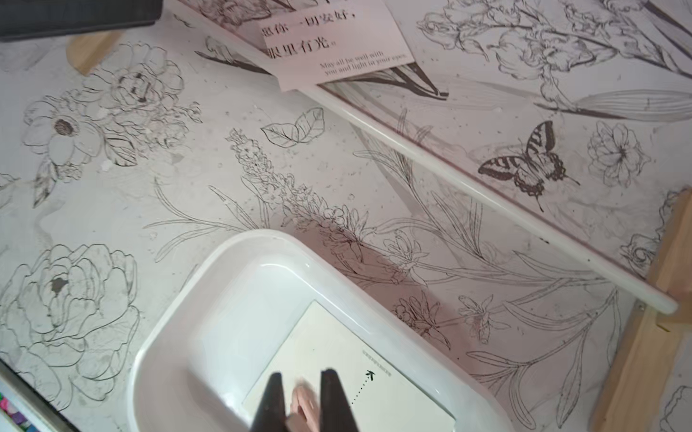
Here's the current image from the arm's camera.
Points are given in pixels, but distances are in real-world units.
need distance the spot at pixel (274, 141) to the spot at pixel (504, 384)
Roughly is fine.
The distance of the spot at pixel (274, 141) from the spot at pixel (504, 384) is about 29 cm.
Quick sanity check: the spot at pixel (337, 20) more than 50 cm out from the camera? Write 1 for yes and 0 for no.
0
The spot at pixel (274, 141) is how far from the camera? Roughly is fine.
The distance between the lens and the spot at pixel (274, 141) is 32 cm.
